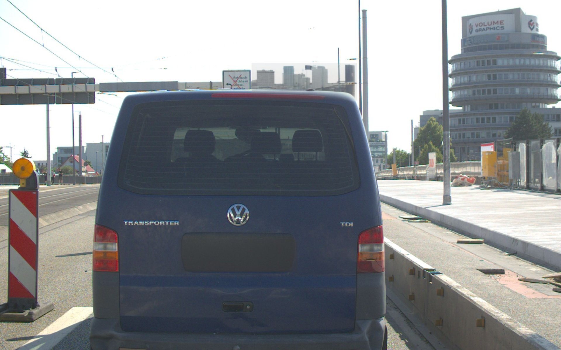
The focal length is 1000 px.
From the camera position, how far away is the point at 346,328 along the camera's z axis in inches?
228

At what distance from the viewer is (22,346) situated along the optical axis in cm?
808

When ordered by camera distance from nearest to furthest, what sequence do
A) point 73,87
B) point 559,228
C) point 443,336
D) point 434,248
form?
point 443,336
point 434,248
point 559,228
point 73,87

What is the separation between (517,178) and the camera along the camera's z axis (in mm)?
42162

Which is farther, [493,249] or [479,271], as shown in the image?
[493,249]

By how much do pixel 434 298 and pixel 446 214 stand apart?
16.3m

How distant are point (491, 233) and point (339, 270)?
14.3m

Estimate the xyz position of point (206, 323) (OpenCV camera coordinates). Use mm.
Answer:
(-414, 866, 5743)

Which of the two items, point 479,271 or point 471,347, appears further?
point 479,271

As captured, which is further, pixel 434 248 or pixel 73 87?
pixel 73 87

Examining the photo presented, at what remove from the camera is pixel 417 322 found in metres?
9.29

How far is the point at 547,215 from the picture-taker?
73.2 ft

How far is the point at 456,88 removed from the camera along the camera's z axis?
28.3 metres

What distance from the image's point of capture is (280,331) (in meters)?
5.76

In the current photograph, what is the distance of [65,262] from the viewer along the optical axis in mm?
14270

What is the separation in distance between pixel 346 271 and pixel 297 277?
0.95 feet

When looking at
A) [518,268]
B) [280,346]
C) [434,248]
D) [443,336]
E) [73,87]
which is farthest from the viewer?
[73,87]

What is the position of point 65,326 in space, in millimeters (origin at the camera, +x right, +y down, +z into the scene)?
(-1912, 1384, 8998)

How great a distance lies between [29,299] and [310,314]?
4.45 meters

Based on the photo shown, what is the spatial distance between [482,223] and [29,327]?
1331 cm

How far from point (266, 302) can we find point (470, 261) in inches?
381

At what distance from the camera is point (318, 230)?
229 inches

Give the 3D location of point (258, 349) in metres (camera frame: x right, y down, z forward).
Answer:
(-0.11, 1.01, 5.72)
